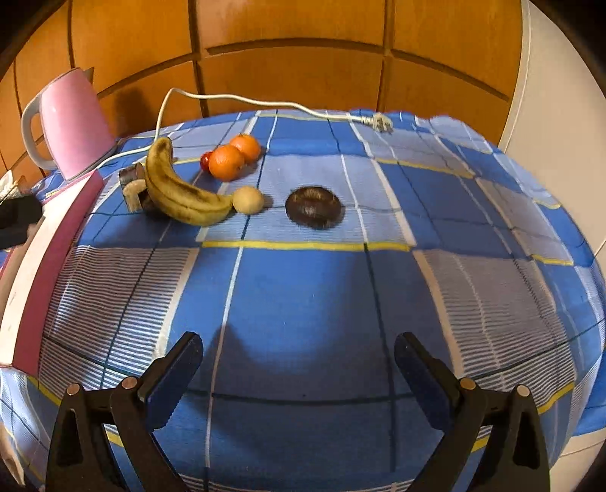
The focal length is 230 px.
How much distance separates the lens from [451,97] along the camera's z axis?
1.121 feet

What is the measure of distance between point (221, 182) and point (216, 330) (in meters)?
0.167

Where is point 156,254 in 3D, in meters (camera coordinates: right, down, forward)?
(-0.116, -0.008, 0.165)

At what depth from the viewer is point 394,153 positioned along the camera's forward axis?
10.91 inches

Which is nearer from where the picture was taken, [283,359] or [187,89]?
[283,359]

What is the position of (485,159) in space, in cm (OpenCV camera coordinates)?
(37.2, -21.0, 31.5)

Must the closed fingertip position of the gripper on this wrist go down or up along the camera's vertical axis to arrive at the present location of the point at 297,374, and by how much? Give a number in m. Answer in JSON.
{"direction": "down", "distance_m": 0.020}

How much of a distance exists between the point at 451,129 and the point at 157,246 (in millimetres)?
585

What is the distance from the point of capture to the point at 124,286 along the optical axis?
5.60 inches

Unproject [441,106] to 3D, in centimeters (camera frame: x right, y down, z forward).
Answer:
(33.0, -36.3, 36.6)

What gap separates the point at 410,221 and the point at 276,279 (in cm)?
13.1

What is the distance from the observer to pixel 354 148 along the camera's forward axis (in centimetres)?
27.6

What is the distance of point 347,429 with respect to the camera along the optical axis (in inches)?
3.55

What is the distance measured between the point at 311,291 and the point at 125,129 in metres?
0.626

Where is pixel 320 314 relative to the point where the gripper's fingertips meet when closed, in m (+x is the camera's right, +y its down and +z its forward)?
(0.012, -0.007, 0.005)

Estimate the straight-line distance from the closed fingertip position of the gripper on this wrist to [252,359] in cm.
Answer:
3.2

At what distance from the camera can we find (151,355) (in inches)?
4.39

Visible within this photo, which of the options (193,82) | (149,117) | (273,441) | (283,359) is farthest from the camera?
(149,117)

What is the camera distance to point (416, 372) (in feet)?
0.266

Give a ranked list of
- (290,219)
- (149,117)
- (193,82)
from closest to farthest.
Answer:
1. (290,219)
2. (193,82)
3. (149,117)

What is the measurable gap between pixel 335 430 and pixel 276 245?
0.127m

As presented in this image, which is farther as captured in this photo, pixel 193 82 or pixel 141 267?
pixel 193 82

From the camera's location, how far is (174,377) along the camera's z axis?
0.073 metres

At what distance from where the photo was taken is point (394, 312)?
13.3 cm

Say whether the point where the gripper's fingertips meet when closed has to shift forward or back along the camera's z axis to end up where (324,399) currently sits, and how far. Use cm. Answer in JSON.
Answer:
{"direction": "back", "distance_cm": 2.8}

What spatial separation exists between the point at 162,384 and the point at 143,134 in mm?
534

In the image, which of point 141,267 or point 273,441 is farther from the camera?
point 141,267
